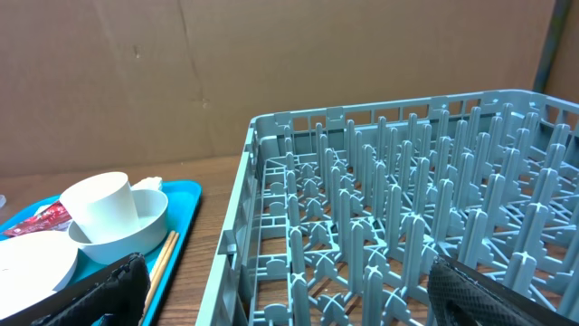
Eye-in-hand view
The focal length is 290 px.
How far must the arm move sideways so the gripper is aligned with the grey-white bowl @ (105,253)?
214 mm left
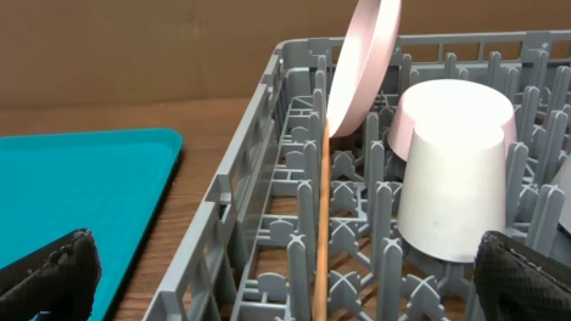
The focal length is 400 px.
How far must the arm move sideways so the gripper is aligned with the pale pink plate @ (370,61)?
70 mm right
